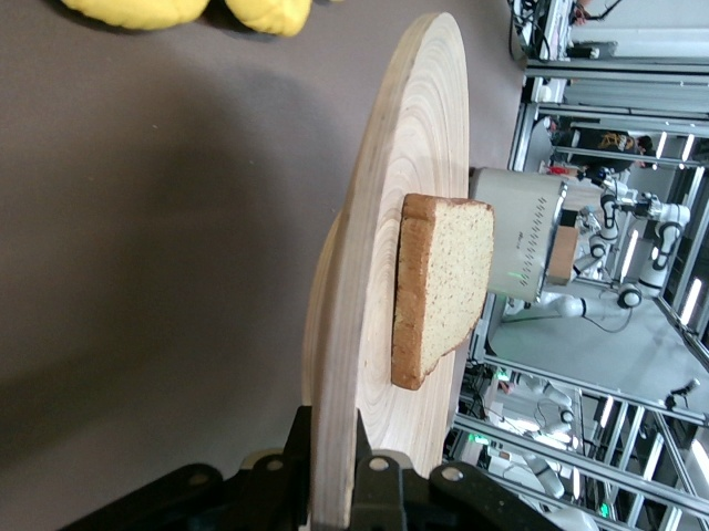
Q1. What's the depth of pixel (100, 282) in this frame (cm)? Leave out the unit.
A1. 18.7

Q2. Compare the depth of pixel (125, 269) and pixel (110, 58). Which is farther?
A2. pixel (125, 269)

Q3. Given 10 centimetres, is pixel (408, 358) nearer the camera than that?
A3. no

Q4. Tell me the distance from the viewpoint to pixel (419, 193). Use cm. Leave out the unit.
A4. 23.7

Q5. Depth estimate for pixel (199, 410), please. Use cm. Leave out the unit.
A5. 26.3

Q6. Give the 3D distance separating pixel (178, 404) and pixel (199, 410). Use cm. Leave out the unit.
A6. 2.1

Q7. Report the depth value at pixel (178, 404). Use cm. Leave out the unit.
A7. 24.5

